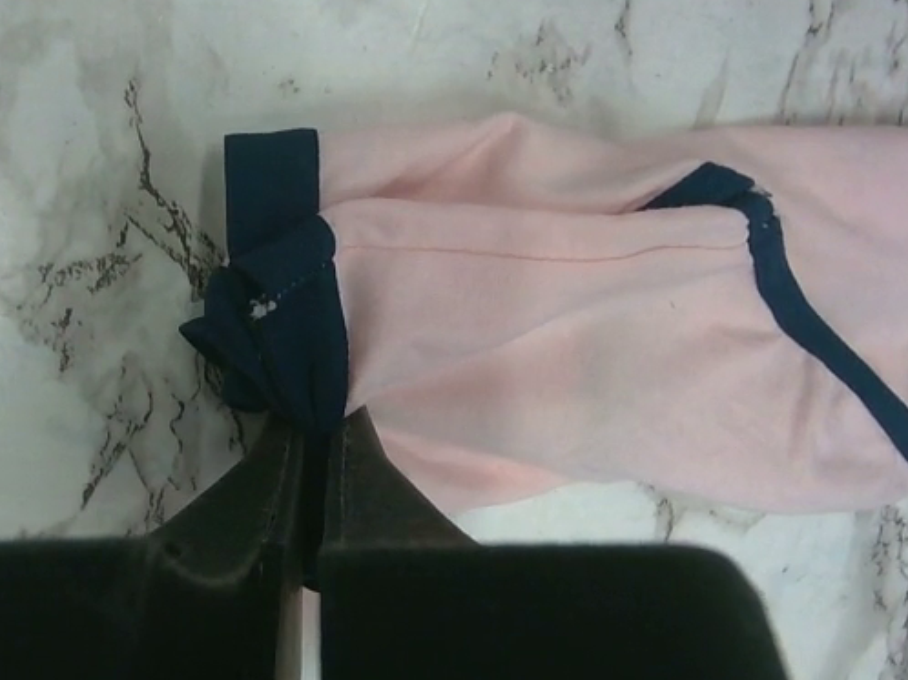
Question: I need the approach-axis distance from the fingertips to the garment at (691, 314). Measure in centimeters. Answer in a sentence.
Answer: Along where the gripper points, the separation between its tips and the garment is 2.2 cm.

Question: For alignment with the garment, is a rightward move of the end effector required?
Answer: yes

